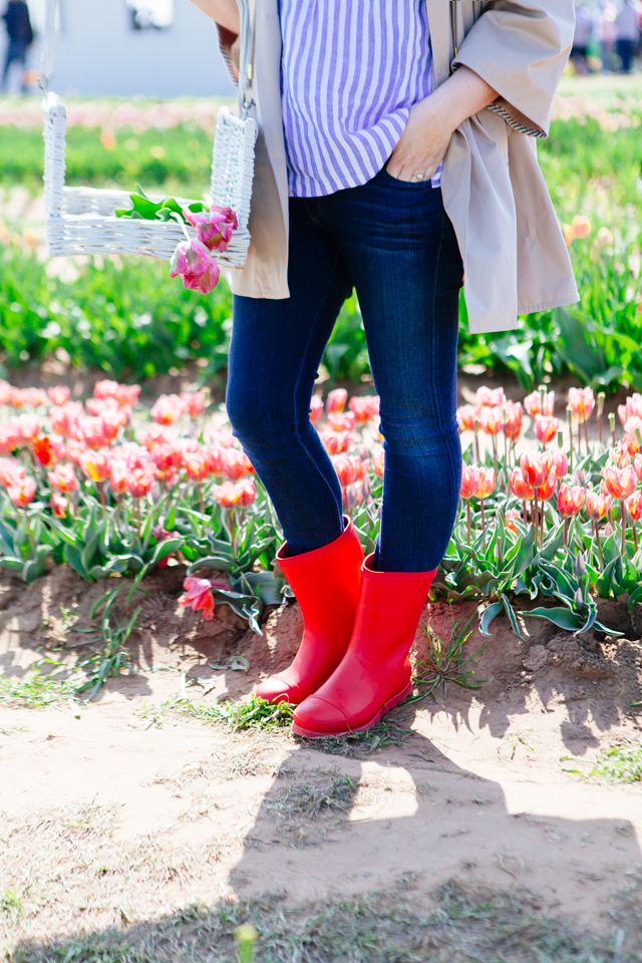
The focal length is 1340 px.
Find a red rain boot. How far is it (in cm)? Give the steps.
Location: (320, 614)
Edge pixels: (294, 702), (346, 520)
Apparent size = √((346 - 294)² + (702 - 520)²) = 189 px
True size ≈ 32.7 cm
Depth = focal length × true size / apparent size = 1340 × 32.7 / 189 = 231.8 cm
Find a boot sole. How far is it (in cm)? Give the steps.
Location: (361, 727)
Edge pixels: (296, 734), (411, 691)
Apparent size = √((411 - 296)² + (734 - 691)²) = 123 px
True size ≈ 21.0 cm
Depth = focal length × true size / apparent size = 1340 × 21.0 / 123 = 228.8 cm
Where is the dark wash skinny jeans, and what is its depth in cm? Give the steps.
Location: (401, 362)
Edge pixels: (368, 182), (377, 567)
Apparent size = √((377 - 368)² + (567 - 182)²) = 385 px
True size ≈ 60.5 cm
Depth = focal length × true size / apparent size = 1340 × 60.5 / 385 = 210.6 cm
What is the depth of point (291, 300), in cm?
211.7
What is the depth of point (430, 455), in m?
2.091
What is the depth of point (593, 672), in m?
2.327
